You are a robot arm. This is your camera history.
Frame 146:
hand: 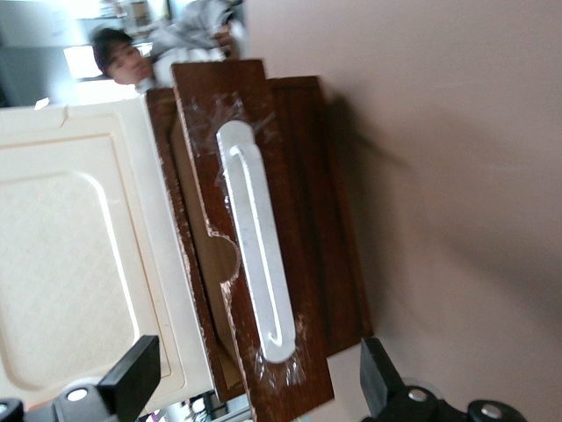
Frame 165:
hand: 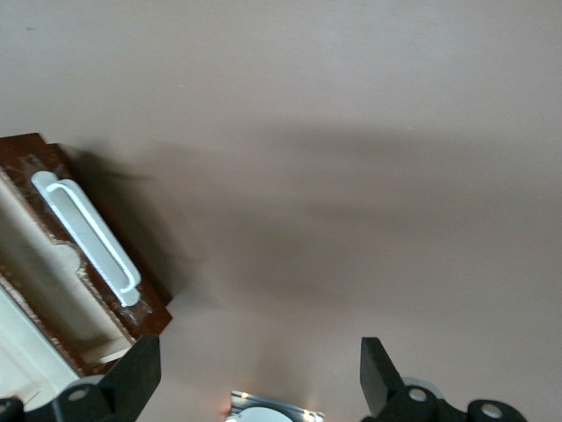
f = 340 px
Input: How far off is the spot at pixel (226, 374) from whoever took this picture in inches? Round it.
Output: 30 in
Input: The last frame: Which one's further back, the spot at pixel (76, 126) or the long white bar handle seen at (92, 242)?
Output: the spot at pixel (76, 126)
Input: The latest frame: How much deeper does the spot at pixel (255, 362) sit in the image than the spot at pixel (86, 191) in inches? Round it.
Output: 5 in
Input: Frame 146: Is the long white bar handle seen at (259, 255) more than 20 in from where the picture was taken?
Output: no
